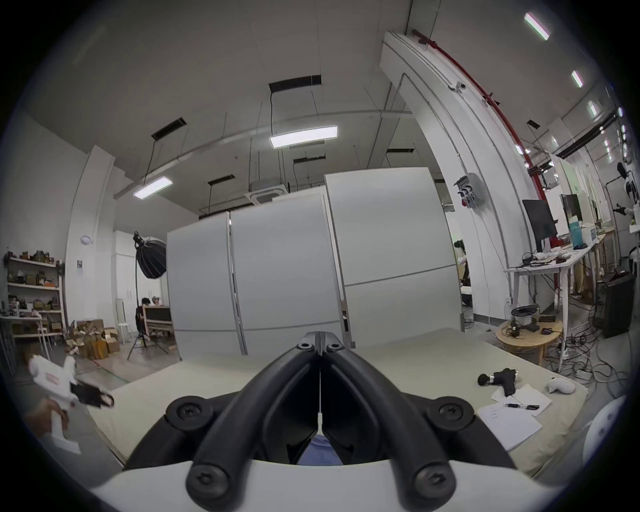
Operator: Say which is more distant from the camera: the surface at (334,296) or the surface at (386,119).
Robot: surface at (386,119)
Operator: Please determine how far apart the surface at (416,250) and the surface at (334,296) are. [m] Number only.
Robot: 0.88
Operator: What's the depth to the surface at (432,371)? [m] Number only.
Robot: 0.66
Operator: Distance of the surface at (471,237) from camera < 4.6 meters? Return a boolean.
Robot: true
